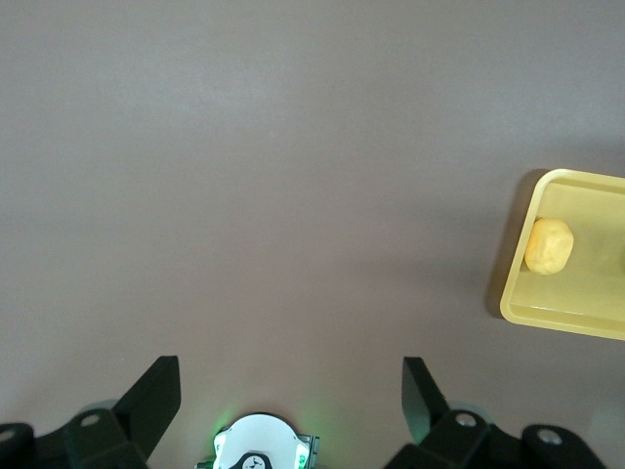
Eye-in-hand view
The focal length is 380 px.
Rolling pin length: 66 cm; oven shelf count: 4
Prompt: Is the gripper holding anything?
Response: No, the gripper is open and not holding anything.

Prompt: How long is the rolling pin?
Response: 66 cm

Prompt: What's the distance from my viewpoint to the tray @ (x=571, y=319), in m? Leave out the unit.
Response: 0.648

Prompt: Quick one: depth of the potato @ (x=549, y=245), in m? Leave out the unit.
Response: 0.587

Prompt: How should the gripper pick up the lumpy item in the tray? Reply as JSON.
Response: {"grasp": "close the fingers across its narrower side", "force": "gentle", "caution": "avoid hitting the tray wall"}

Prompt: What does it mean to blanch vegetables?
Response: Boil briefly, then cool in ice water

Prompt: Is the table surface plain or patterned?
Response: Mostly plain

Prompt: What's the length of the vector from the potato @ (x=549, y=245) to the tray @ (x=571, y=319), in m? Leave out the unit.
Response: 0.161

